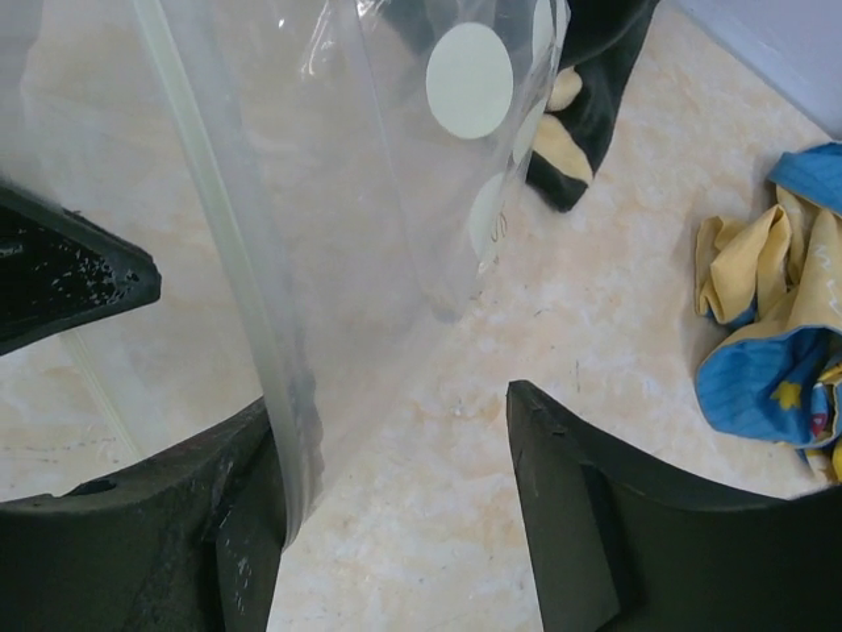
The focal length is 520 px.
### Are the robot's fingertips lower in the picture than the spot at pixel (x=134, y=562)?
No.

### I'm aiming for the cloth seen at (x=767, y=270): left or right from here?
Hmm, right.

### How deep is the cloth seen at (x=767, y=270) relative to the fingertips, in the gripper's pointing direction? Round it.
I'd say 21 centimeters.

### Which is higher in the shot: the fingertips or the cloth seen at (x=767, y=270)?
The cloth seen at (x=767, y=270) is higher in the shot.

